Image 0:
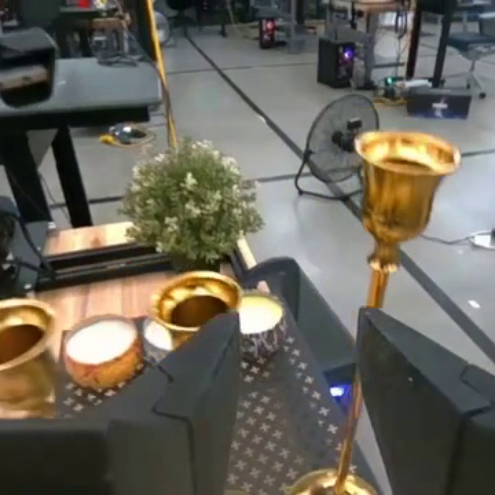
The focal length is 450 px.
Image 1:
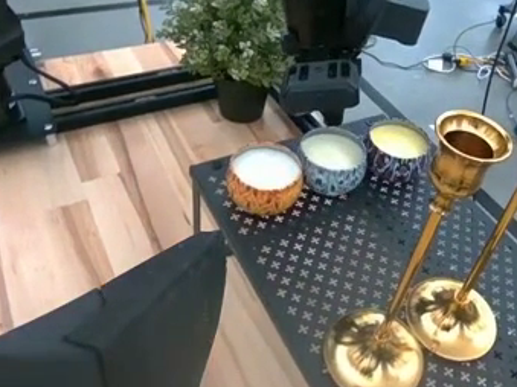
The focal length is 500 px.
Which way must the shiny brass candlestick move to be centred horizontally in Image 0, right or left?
Right
